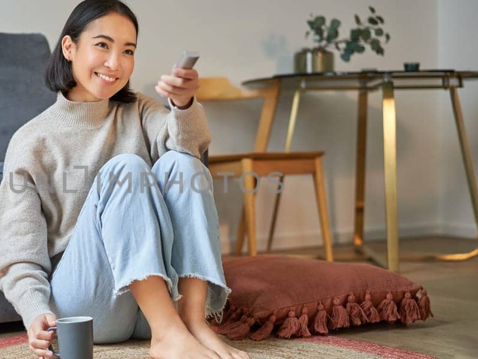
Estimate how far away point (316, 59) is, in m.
3.23
